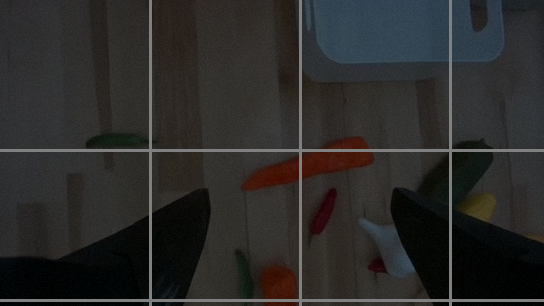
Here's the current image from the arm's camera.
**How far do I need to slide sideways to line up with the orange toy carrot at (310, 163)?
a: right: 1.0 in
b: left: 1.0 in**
a

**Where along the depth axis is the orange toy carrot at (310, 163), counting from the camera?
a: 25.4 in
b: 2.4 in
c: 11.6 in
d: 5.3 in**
c

